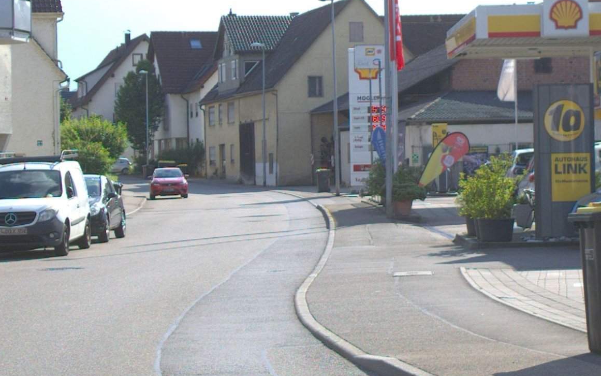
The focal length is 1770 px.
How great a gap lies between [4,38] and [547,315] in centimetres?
4255

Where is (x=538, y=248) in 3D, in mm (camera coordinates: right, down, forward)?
(3647, 929, 27367)

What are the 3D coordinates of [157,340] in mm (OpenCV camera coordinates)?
(-1221, 1291, 15145)

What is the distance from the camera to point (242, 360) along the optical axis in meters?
13.7

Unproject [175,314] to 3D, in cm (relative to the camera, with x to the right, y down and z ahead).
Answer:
(-126, 127, 1788)

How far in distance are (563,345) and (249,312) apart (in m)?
5.34

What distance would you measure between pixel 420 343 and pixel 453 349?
0.58 m

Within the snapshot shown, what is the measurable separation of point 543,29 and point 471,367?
36.8m

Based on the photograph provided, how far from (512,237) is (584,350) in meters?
16.3

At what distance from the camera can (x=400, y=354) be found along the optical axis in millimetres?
13346

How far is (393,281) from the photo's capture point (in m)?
21.6

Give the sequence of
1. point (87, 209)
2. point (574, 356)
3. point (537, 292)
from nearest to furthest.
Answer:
point (574, 356) < point (537, 292) < point (87, 209)

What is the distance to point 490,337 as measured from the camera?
1433 cm

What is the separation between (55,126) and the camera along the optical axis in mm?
70486

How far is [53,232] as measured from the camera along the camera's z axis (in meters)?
32.2

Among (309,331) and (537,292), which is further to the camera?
(537,292)

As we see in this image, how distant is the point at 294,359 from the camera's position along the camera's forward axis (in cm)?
1399

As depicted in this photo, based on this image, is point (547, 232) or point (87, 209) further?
point (87, 209)

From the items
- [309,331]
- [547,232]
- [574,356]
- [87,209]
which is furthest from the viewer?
[87,209]

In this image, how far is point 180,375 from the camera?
12790 millimetres

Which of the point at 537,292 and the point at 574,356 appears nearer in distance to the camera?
the point at 574,356

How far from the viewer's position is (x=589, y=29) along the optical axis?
47821 millimetres

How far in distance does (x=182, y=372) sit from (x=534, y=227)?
765 inches
